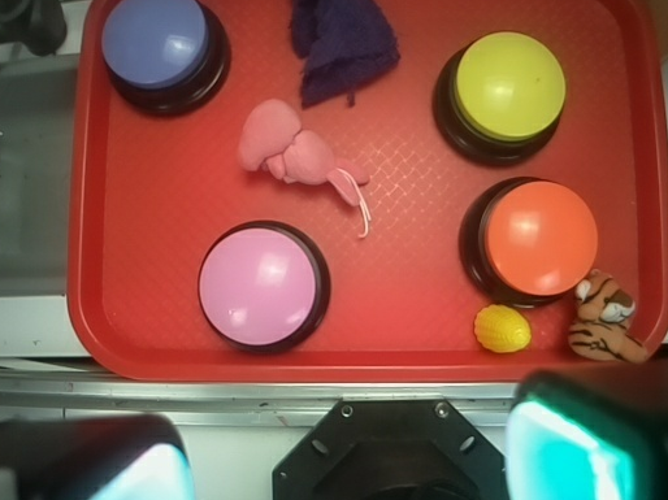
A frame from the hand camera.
Width-wise, the yellow button @ (510, 77) comes in at 67 mm.
Relative to the camera, the yellow button @ (510, 77) sits at a depth of 254 mm.
